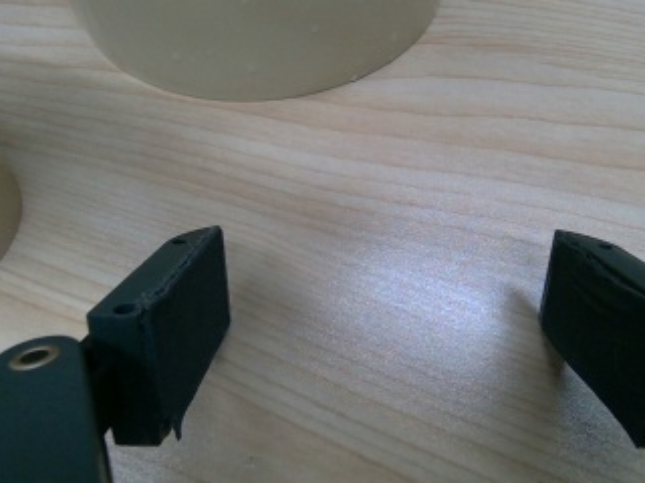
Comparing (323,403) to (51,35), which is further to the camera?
(51,35)

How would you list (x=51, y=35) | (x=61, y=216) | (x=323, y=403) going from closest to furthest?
(x=323, y=403), (x=61, y=216), (x=51, y=35)

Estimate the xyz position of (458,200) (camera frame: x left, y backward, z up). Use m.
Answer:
(-0.037, -0.117, 0.011)

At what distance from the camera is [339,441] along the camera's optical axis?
0.091 meters

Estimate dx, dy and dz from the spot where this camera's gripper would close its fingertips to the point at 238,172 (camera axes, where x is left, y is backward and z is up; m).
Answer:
(0.039, -0.013, 0.026)

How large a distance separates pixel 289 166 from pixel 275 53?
3.1cm

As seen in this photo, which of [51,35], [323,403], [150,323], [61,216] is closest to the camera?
[150,323]

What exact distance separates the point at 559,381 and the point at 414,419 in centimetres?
3.4

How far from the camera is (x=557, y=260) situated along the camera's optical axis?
8.2 centimetres

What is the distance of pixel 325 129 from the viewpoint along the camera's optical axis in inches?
5.14

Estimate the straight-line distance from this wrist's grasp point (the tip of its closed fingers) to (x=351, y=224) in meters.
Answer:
0.014

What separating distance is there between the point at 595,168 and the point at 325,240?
80 millimetres

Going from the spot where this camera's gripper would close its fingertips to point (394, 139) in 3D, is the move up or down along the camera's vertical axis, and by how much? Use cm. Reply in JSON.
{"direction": "up", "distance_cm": 3.6}

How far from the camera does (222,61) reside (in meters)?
0.125

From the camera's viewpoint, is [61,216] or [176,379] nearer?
[176,379]

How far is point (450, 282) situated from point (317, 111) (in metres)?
0.066

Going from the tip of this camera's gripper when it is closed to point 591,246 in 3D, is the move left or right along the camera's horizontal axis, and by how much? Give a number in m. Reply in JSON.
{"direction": "right", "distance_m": 0.033}

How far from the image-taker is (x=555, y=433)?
0.089 meters

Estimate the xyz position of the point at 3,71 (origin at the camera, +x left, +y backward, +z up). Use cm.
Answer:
(10.3, -14.8, 5.5)

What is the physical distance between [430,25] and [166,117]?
0.094 meters

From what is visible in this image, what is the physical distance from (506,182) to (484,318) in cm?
4.1

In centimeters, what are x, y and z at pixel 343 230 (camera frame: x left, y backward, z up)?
(-0.6, -11.4, 0.3)

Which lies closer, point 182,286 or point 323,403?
point 182,286

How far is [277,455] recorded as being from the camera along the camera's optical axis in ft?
0.296

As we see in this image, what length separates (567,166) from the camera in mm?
121

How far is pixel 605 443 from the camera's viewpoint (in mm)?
87

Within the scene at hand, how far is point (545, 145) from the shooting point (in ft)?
0.408
